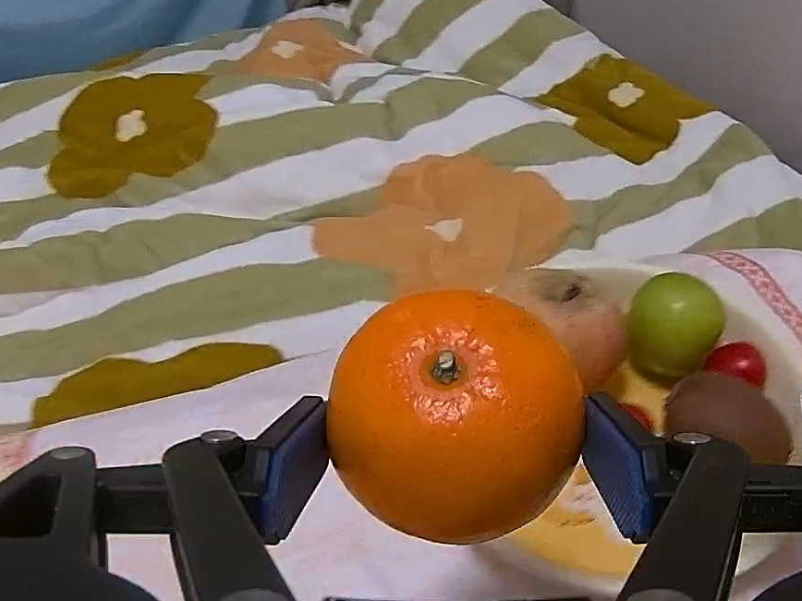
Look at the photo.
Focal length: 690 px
**Does nudging the larger orange at (456, 397) on its right side, as the camera sees it, move it closer or farther, relative to the green apple?**
farther

**If the larger orange at (456, 397) is to end up where the green apple is now, must it go right or left in the camera view?**
right

**Which statement about distance from the camera is false: the green apple is nearer or the larger orange at (456, 397) is nearer?**
the green apple is nearer

